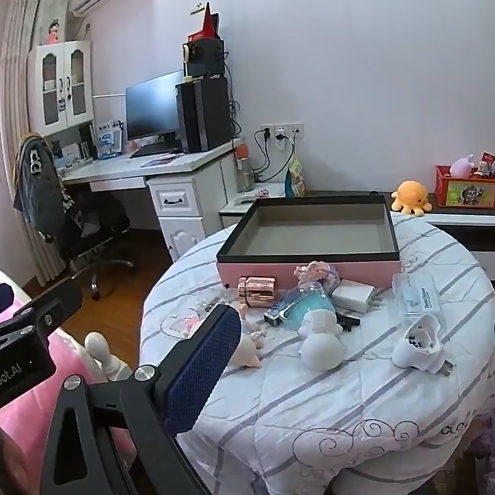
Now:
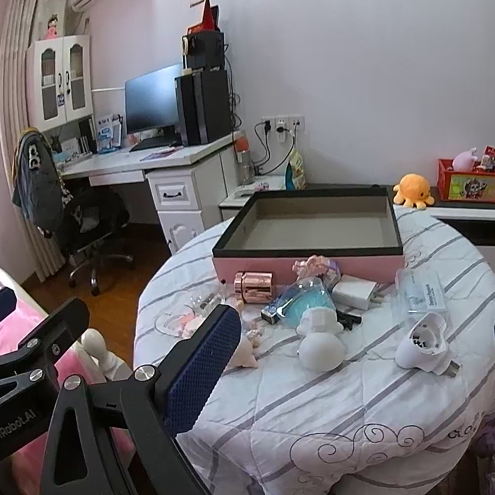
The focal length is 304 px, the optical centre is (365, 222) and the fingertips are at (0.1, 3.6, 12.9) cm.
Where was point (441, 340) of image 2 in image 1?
[436, 340]
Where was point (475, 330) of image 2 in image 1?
[469, 332]
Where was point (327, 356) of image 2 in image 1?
[328, 356]
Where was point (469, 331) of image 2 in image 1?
[463, 332]
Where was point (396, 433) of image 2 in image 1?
[393, 428]
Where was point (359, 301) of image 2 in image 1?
[358, 305]
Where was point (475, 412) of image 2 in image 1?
[467, 410]
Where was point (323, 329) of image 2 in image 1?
[324, 330]
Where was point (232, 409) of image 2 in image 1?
[236, 406]
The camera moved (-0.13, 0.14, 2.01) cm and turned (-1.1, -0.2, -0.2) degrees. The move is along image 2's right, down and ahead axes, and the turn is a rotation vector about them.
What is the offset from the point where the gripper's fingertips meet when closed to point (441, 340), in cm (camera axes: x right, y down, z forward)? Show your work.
Match in image 1: (436, 340)
Lens distortion: too large to triangulate
Estimated depth ≈ 29.6 cm
Right of the camera ≈ 8.0 cm
Down from the camera ≈ 12.3 cm
From the fingertips = (right, down, depth) - fingertips = (8.0, 12.3, 29.6) - (0.1, 3.6, 12.9) = (7.9, 8.7, 16.7) cm
Would the fingertips close on that exact spot? no
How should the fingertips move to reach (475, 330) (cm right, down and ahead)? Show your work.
Match in image 1: (469, 332)
Lens distortion: too large to triangulate
Estimated depth ≈ 34.0 cm
Right of the camera ≈ 13.5 cm
Down from the camera ≈ 13.3 cm
From the fingertips = (right, down, depth) - fingertips = (13.5, 13.3, 34.0) - (0.1, 3.6, 12.9) = (13.4, 9.7, 21.1) cm
Would the fingertips close on that exact spot? no
